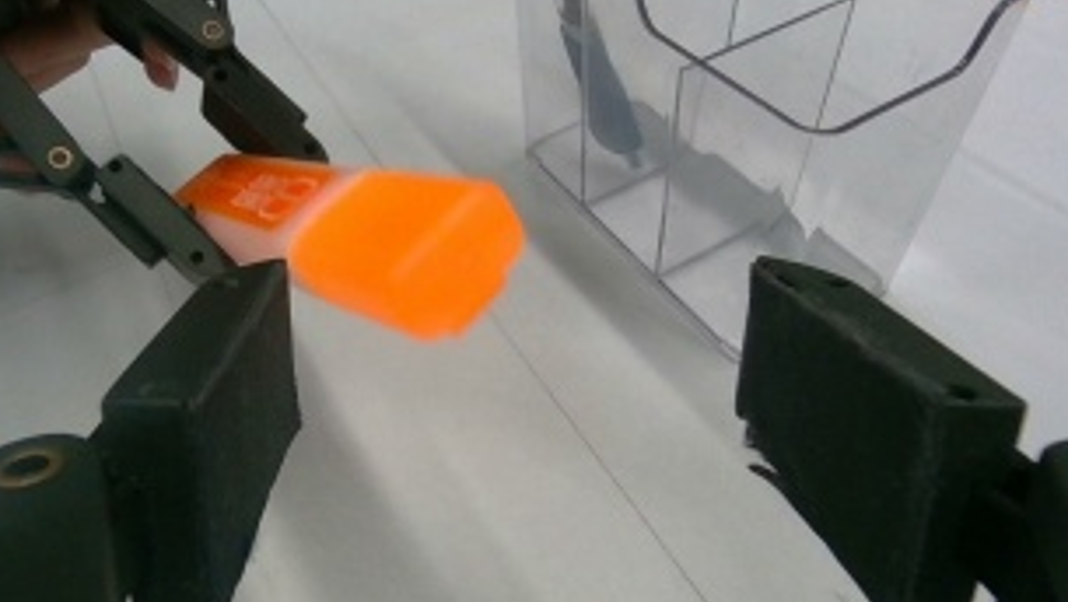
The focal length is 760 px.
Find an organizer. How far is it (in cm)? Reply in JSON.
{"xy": [765, 36], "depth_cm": 19.6}
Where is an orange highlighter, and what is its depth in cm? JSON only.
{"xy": [397, 243], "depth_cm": 12.3}
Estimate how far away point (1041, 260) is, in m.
0.233
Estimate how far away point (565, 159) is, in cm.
26.9
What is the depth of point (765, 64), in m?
0.202
